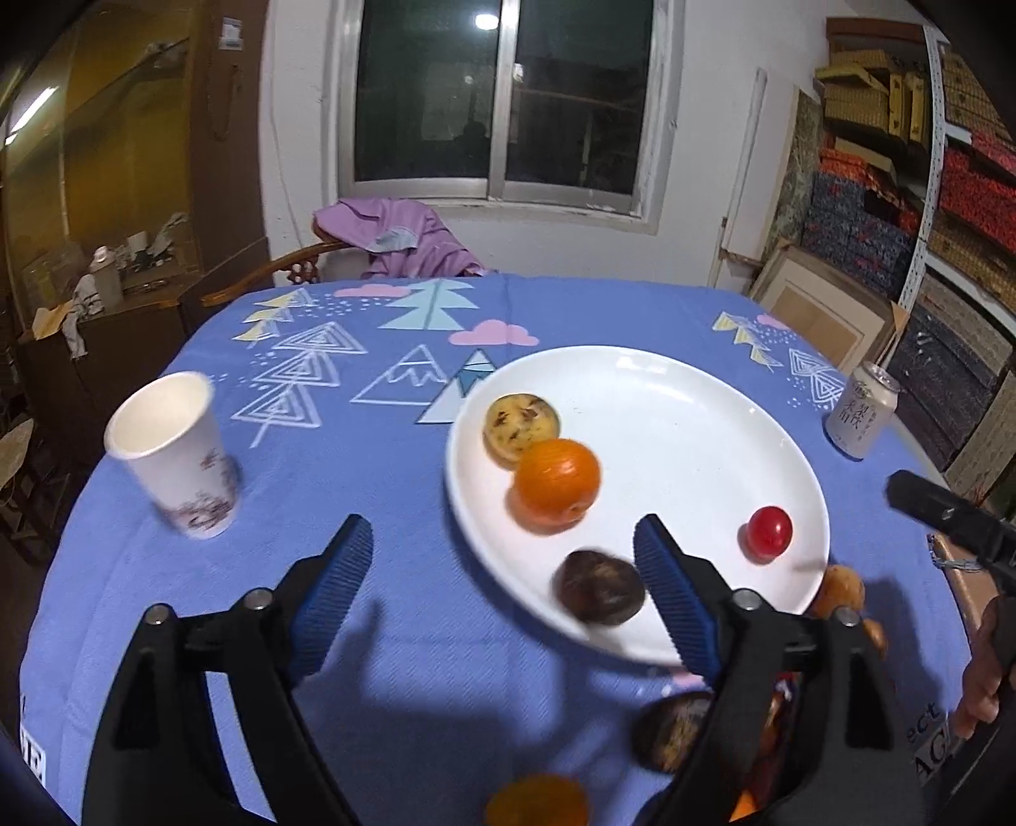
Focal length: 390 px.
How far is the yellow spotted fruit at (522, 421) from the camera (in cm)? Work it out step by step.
Physical span ≈ 4.6 cm
Endpoints: (486, 449), (547, 403)
Apparent span = √((547 − 486)² + (449 − 403)²) = 76 px
Distance = focal length × physical span / apparent span = 390 × 4.6 / 76 = 23.6 cm
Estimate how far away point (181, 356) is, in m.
0.33
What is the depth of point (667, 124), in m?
0.99
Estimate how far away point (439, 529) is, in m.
0.21
